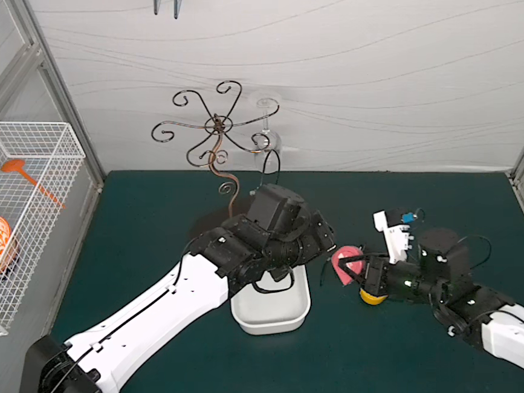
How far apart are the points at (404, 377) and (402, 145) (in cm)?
61.5
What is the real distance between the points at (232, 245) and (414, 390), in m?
0.529
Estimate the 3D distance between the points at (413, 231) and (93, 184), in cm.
91.0
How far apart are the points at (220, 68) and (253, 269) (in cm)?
62.7
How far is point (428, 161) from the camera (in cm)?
123.3
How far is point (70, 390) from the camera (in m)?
0.409
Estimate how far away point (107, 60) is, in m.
0.989
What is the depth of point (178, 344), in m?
0.508
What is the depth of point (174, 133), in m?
0.854
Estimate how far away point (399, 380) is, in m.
0.889
